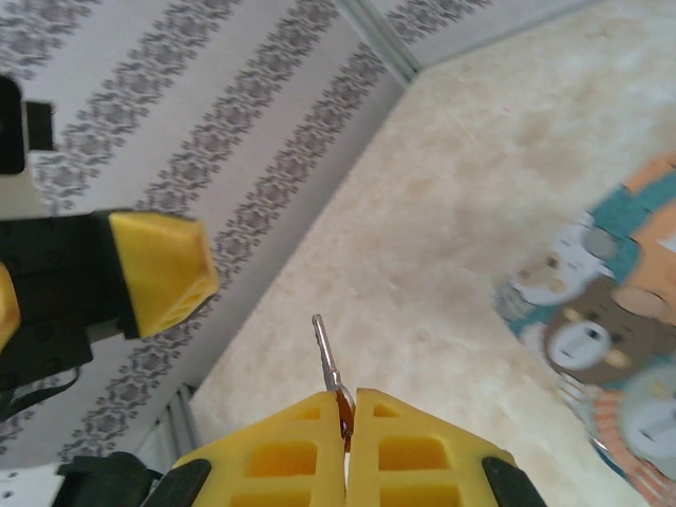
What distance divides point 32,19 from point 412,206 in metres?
0.571

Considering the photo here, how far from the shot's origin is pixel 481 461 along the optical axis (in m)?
0.063

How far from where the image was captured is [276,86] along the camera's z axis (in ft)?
2.377

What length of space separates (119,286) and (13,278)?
0.040 metres

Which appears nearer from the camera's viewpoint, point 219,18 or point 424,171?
point 424,171

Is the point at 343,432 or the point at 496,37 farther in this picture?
the point at 496,37

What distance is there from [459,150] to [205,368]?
55.5 centimetres

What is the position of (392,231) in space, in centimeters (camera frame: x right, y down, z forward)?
(6.7, -3.2, 51.6)

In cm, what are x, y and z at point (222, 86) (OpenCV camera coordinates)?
(-19.2, -28.5, 68.5)

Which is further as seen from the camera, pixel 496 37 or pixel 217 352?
pixel 217 352

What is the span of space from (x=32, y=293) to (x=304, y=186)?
2.039 feet

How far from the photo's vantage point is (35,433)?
0.632 meters

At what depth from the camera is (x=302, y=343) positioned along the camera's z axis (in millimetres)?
517

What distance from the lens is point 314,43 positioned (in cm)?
74.5

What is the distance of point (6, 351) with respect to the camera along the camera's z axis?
0.163m

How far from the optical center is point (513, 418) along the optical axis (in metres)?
0.273

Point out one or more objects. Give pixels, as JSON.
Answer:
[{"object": "key", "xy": [325, 357]}]

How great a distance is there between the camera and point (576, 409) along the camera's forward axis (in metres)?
0.180
